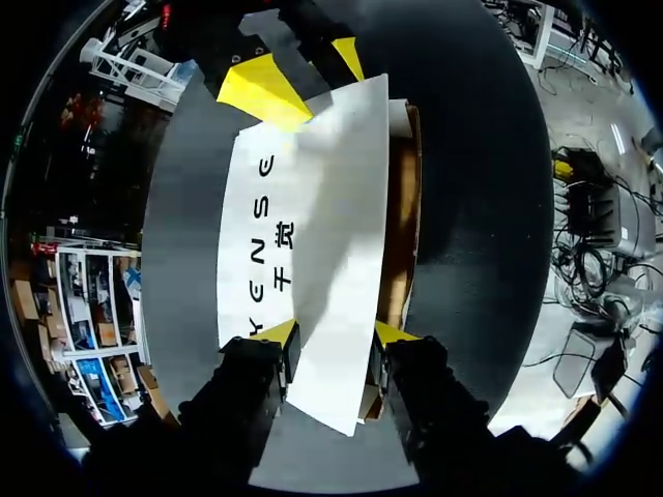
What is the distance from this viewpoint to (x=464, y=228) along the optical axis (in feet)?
0.39

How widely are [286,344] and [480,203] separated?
136mm

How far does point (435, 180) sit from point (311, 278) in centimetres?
10.0

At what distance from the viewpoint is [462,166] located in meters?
0.12

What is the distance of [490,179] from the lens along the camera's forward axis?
0.11 meters

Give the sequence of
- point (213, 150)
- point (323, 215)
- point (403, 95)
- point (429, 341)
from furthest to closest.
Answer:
point (213, 150) → point (403, 95) → point (323, 215) → point (429, 341)

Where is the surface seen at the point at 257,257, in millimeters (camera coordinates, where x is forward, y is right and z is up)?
(127, -46, -9)

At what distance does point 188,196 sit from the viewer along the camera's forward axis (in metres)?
0.27

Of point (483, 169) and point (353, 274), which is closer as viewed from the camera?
point (353, 274)

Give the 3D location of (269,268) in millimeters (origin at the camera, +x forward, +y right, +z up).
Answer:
(120, -36, -14)

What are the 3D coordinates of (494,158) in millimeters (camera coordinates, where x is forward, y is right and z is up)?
(110, 108, 57)

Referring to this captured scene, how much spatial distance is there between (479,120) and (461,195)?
62 mm

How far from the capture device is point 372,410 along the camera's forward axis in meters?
0.11

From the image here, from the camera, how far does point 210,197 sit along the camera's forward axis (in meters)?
0.24

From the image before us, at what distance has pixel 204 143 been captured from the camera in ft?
0.86

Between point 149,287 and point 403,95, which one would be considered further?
point 149,287

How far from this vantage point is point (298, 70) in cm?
18.9

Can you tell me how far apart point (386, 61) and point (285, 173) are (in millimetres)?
150

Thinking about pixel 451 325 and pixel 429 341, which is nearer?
pixel 429 341

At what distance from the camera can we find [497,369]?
9.9cm

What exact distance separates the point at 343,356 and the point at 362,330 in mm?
17

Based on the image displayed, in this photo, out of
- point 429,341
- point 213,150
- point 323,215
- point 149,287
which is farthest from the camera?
point 149,287
